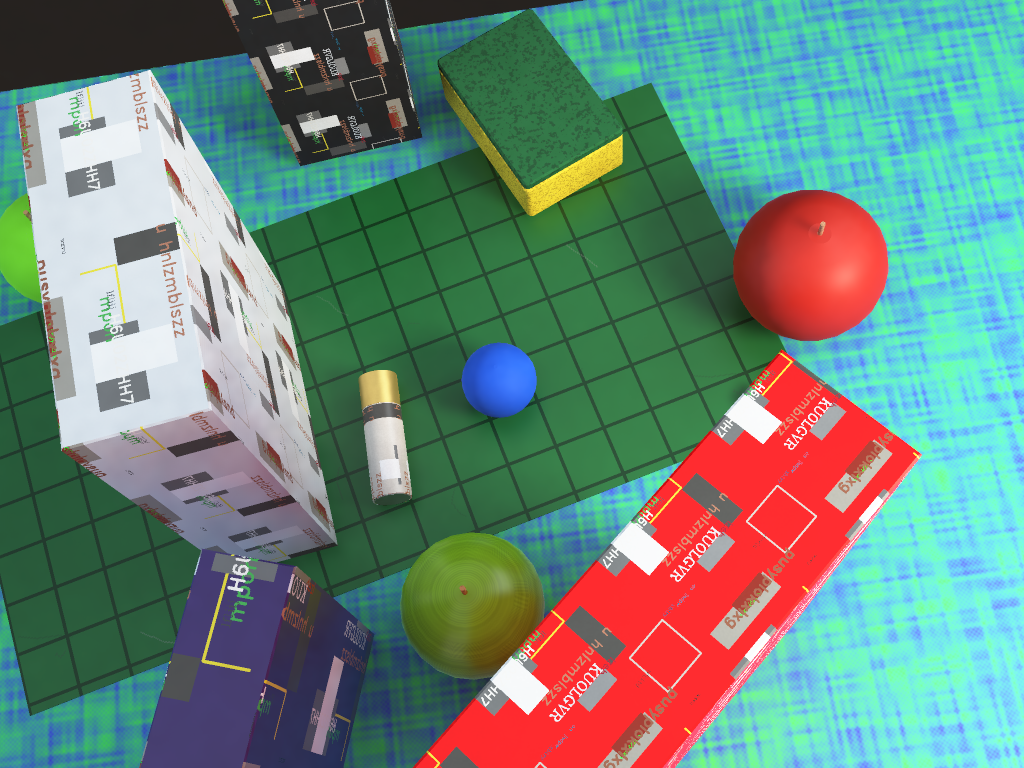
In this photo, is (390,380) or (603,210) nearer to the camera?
(390,380)

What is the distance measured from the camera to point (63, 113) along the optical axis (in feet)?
1.668

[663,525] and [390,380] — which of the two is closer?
[663,525]

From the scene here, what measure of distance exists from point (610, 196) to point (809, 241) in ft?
0.459

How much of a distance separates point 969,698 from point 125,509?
44.6 cm

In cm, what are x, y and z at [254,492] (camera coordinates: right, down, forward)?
(-11.3, 4.8, 55.2)

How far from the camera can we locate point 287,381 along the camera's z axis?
0.643m

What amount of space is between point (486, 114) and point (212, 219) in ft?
0.663

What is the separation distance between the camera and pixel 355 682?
0.620 m

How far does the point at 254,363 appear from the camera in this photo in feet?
1.858

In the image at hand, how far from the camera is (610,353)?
0.688 meters

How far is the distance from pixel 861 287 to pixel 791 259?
0.038 meters

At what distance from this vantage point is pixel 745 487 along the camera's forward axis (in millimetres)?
368

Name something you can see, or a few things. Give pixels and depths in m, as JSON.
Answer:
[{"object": "ball", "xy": [499, 380], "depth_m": 0.646}, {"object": "sponge", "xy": [531, 111], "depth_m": 0.701}]

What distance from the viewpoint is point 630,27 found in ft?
2.498

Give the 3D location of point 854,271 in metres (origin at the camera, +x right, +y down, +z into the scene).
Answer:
(0.170, -0.056, 0.621)

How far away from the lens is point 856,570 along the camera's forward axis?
2.088 ft

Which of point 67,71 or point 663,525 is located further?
point 67,71
